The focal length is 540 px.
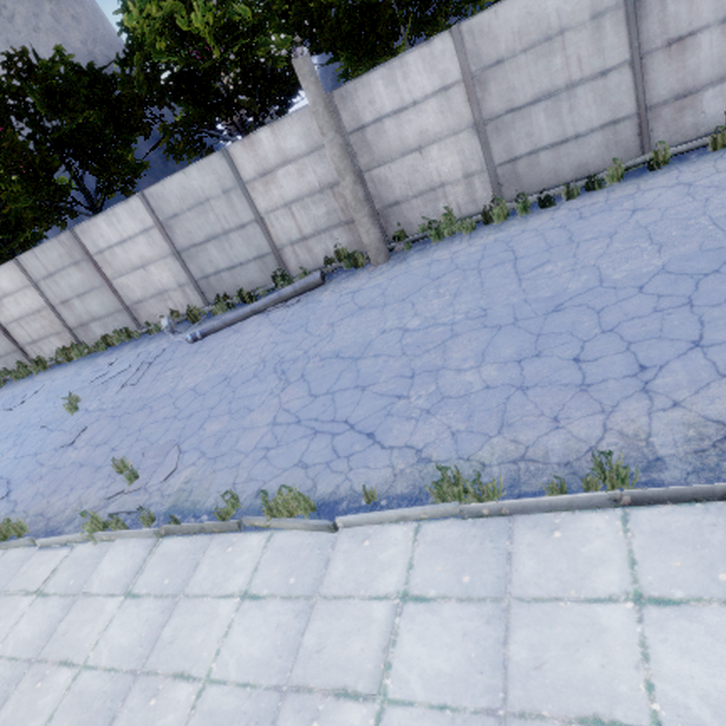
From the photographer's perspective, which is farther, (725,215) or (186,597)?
(725,215)

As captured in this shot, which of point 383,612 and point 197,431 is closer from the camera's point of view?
point 383,612

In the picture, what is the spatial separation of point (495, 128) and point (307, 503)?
31.4ft

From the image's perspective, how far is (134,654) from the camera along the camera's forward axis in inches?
226

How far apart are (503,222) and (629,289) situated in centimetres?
472

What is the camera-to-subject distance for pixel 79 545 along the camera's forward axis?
322 inches

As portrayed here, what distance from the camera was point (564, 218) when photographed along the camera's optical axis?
11.3 m

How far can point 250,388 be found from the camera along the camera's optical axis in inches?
418

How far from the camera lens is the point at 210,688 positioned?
16.4ft

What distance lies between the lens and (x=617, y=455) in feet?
18.8

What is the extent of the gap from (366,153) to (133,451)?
8.63 metres

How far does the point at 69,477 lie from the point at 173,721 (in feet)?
23.8

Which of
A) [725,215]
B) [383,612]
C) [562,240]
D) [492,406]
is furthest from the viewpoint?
[562,240]

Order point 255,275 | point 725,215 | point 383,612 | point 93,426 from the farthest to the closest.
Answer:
point 255,275 → point 93,426 → point 725,215 → point 383,612

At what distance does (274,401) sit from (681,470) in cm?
642

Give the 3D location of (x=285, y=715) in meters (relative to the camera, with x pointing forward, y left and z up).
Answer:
(4.51, 0.70, -3.20)

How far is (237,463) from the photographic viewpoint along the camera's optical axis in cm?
843

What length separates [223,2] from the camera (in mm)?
16581

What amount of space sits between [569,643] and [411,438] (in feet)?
11.1

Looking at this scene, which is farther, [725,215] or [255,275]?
[255,275]

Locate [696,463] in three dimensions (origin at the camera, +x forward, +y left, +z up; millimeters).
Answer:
(5306, -3100, -975)

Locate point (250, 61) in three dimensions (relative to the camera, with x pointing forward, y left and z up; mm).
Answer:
(17759, 3643, 9380)

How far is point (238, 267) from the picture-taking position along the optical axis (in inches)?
620
